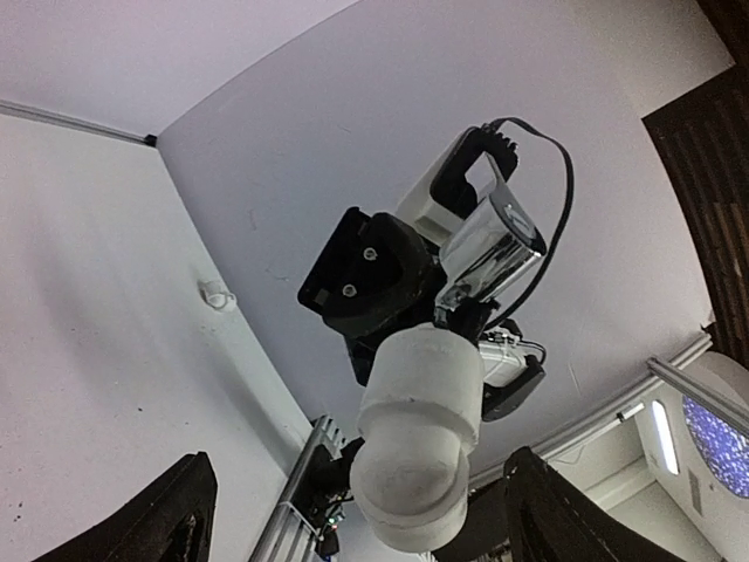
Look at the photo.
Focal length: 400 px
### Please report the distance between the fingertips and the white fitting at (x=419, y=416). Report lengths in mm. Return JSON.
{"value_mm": 24}

